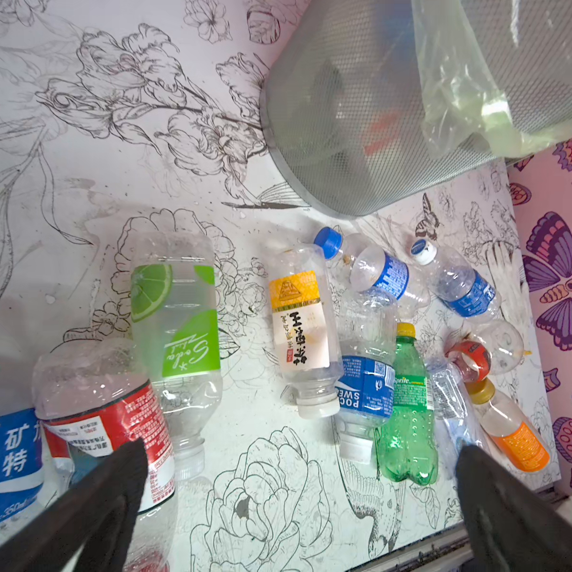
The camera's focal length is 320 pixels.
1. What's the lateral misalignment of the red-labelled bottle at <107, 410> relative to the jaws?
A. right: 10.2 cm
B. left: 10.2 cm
B
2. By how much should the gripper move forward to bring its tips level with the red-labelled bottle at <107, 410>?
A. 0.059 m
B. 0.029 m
A
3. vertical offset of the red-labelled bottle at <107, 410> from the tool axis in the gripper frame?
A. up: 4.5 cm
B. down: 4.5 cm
B
